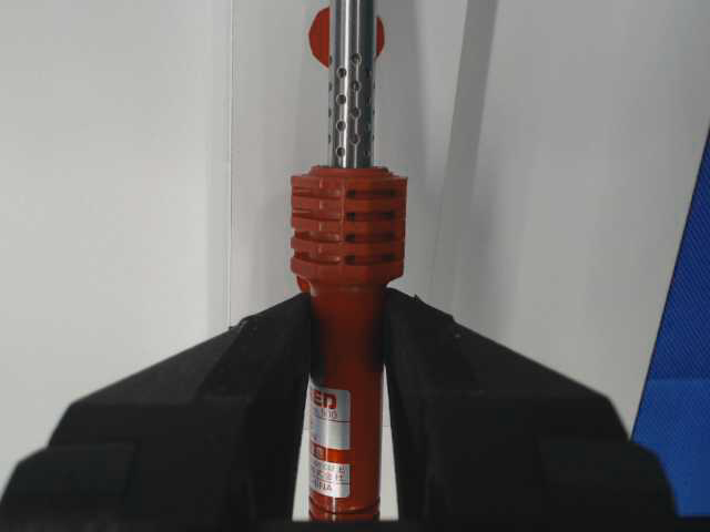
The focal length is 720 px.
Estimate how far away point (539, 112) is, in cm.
21.3
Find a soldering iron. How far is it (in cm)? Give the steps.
Location: (345, 366)
Opposite edges: (291, 260), (403, 260)
Apparent span = 403 - 291 = 112 px
Actual span ~ 2.4 cm
Distance = focal length * actual span / apparent span = 720 * 2.4 / 112 = 15.4 cm
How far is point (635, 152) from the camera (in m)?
0.22
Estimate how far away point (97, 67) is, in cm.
18.8
